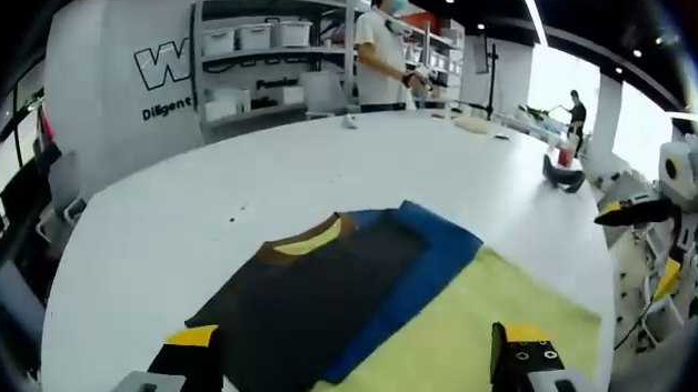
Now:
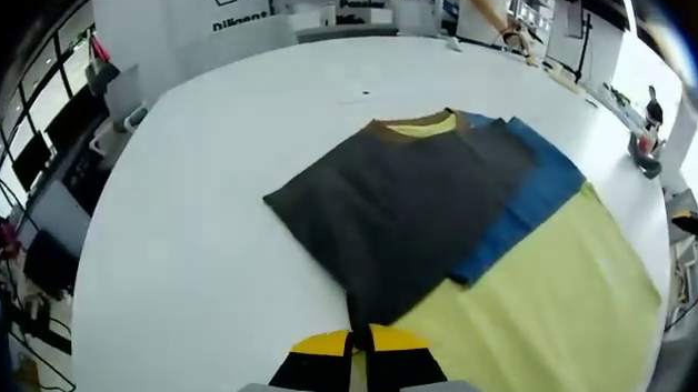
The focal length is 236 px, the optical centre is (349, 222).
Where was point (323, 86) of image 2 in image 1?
[204, 210]
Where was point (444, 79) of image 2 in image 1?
[319, 177]
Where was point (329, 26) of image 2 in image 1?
[245, 111]
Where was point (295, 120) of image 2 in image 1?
[173, 258]
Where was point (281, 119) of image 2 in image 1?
[165, 256]
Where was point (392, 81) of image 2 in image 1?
[264, 195]
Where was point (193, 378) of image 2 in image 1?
out of view
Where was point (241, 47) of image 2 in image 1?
[157, 148]
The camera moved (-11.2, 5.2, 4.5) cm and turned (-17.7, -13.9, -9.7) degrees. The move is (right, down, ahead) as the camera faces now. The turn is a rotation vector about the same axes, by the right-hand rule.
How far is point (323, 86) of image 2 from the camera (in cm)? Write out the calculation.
Match in image 1: (204, 210)
Lens distortion: too large to triangulate
Depth ≈ 34.7 cm
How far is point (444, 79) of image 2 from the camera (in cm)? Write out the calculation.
Match in image 1: (319, 177)
Lens distortion: too large to triangulate
Depth ≈ 37.8 cm
